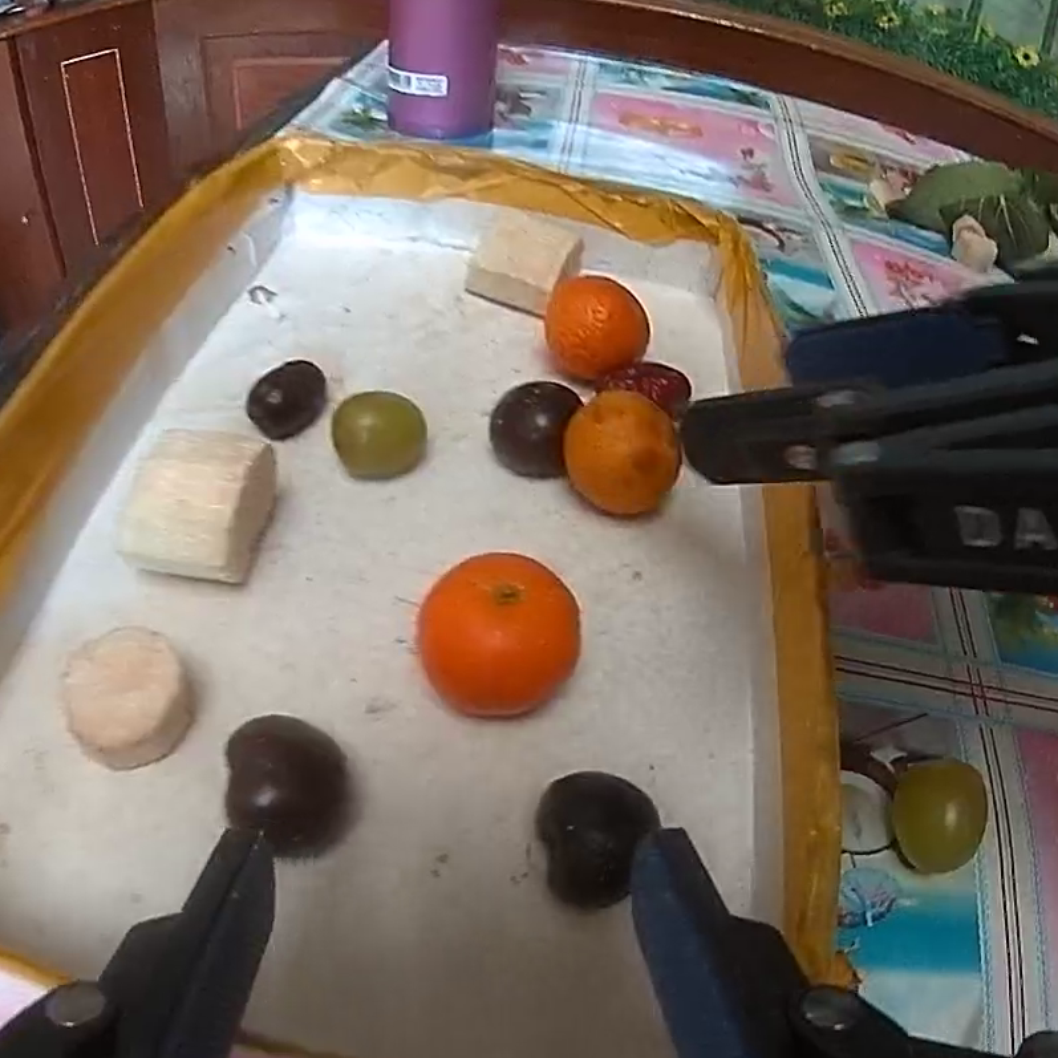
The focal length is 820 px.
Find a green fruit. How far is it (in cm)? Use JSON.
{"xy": [377, 430], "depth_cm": 21.3}
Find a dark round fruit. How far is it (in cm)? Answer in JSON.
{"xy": [591, 821], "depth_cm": 14.8}
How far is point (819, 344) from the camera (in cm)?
16.9
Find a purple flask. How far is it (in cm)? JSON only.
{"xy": [465, 5], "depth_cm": 33.9}
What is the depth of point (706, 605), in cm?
20.3
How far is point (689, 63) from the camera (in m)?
0.987
